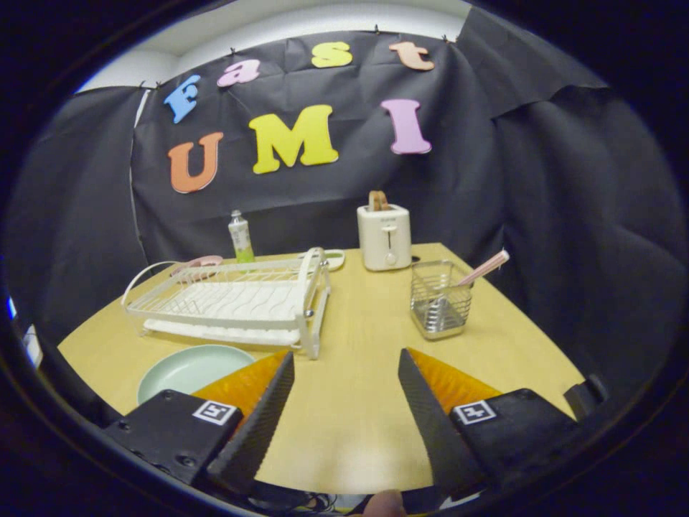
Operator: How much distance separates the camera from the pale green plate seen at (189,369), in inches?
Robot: 9.4 inches.
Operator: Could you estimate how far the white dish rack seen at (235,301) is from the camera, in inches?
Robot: 17.6 inches.
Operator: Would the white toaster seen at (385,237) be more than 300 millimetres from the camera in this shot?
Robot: Yes.
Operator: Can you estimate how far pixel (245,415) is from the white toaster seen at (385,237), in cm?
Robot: 52.1 centimetres.
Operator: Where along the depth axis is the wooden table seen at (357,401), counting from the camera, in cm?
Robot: 20.5 centimetres.
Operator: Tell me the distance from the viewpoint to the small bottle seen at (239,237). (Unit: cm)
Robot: 62.9 centimetres.
